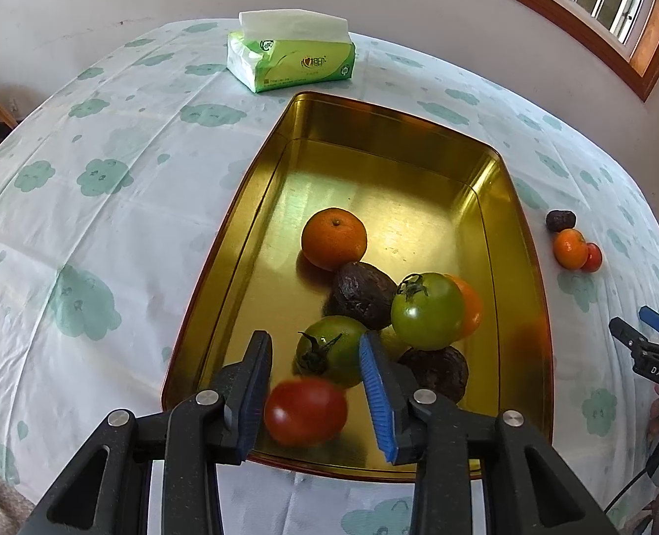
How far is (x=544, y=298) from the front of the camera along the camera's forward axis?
0.142 metres

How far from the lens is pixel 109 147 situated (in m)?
0.215

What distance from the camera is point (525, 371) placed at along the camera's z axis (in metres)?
0.142

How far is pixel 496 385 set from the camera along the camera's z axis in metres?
0.163

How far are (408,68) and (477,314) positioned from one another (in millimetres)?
432

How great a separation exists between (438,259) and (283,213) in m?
0.113

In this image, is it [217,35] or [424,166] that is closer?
[424,166]

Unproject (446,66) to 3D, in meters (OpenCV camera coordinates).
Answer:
(0.229, -0.381, 0.457)

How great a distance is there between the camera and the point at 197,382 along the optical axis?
0.132 meters

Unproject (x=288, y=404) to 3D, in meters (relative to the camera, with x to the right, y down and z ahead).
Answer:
(-0.016, 0.056, 0.116)

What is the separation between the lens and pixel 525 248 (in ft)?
0.555

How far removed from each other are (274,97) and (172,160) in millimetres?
138

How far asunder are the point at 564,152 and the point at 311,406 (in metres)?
0.567

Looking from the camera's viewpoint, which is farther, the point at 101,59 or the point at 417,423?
the point at 101,59

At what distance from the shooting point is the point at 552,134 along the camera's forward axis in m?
0.418

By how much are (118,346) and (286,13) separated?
0.349 metres

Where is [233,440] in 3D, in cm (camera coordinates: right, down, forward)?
(-2.3, 4.3, 6.4)

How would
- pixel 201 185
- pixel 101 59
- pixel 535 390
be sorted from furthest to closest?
pixel 101 59, pixel 201 185, pixel 535 390

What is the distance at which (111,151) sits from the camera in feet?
0.694

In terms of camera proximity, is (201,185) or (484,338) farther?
(201,185)

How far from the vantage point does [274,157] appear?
7.70 inches

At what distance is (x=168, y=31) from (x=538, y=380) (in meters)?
0.740

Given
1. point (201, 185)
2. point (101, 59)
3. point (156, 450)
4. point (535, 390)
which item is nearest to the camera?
point (156, 450)
